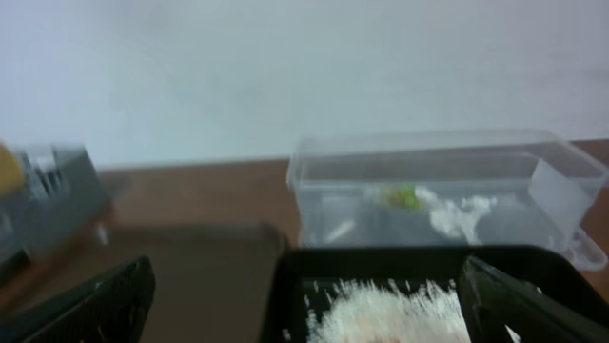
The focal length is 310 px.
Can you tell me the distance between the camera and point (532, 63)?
0.529 metres

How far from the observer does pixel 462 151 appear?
40.6cm

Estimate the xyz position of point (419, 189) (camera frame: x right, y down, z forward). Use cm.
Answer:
(12.2, 2.0, 32.1)

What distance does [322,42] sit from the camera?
21.05 inches

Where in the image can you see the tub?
(447, 176)

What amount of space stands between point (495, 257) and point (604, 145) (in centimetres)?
46.0

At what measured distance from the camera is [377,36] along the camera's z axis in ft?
1.723

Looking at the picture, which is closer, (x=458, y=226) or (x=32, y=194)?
(x=458, y=226)

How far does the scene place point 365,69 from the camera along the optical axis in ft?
1.805

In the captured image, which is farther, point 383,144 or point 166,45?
point 166,45

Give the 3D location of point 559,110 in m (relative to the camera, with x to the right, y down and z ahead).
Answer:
(0.475, -0.109, 0.563)

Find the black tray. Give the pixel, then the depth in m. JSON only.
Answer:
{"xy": [382, 262], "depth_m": 0.317}

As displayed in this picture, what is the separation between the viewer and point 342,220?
344 mm

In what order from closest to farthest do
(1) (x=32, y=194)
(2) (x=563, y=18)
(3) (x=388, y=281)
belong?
(3) (x=388, y=281)
(1) (x=32, y=194)
(2) (x=563, y=18)

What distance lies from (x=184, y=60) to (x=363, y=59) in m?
0.325

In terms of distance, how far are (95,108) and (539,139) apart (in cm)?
75.3

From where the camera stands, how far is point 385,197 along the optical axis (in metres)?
0.323

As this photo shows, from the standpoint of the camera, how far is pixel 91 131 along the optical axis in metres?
0.639

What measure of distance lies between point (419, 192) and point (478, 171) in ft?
0.494
